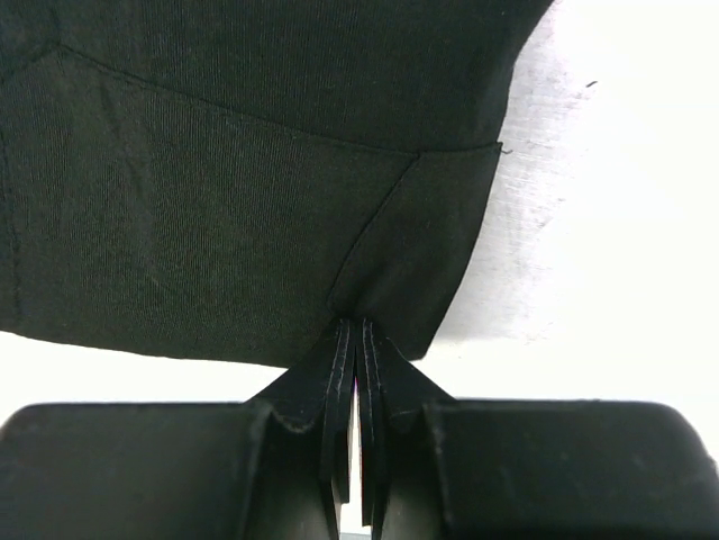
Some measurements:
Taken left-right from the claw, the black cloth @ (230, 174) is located 3 cm left.
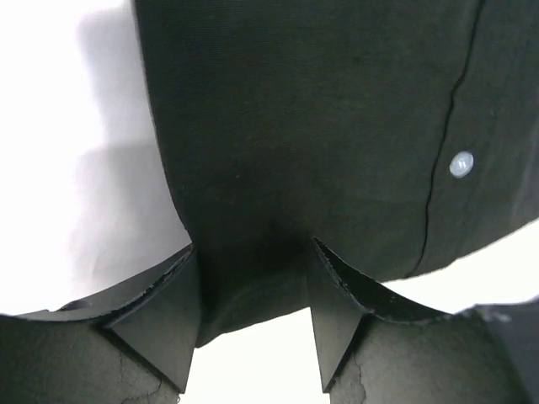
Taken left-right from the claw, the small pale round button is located 12 cm right.
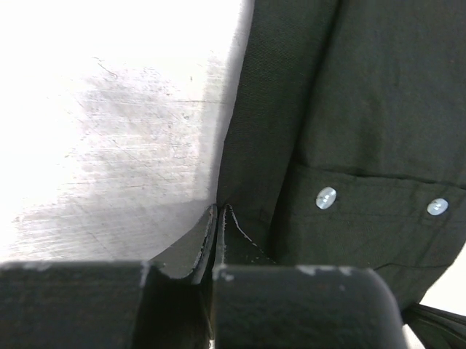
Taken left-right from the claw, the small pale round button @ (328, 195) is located 5 cm right.
